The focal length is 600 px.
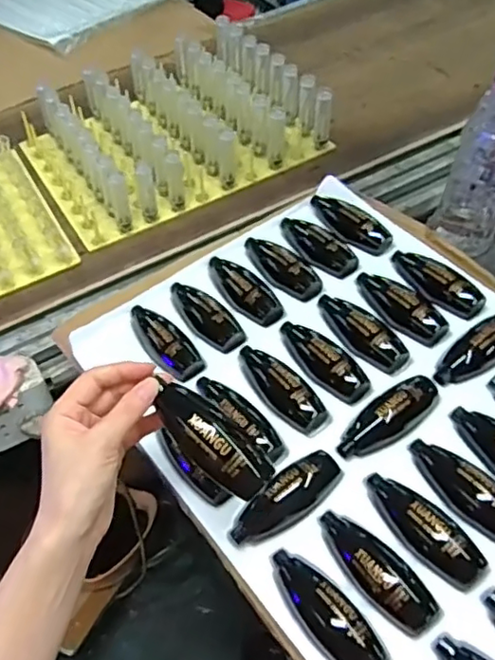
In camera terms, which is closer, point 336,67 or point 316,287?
point 316,287

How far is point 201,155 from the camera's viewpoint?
0.874 meters

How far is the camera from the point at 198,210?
830 mm

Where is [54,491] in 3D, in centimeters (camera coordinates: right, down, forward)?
(-12.0, 10.0, 35.7)

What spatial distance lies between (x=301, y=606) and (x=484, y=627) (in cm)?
12.8

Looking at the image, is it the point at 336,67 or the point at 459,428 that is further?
the point at 336,67

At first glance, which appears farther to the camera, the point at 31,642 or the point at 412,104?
the point at 412,104

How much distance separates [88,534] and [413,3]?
1185 mm

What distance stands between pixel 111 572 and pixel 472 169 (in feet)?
2.981

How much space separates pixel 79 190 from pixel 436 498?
0.627m

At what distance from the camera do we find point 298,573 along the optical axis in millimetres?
458

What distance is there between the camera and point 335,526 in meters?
0.479

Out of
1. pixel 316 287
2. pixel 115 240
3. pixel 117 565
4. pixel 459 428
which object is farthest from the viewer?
pixel 117 565

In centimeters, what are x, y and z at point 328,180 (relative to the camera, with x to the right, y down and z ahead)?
(9.1, -17.0, 71.9)

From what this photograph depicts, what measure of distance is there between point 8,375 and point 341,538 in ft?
1.278

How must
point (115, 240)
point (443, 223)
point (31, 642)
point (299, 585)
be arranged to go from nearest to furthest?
point (31, 642) → point (299, 585) → point (443, 223) → point (115, 240)

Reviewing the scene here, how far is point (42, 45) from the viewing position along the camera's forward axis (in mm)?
1048

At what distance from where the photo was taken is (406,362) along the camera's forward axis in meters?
0.577

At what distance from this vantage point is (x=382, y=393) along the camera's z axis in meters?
0.549

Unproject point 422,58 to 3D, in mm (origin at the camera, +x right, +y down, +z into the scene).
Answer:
(292, -458, 1088)

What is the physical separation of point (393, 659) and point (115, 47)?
1.049 metres

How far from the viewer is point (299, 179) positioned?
868 mm

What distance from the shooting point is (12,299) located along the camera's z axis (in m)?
0.729
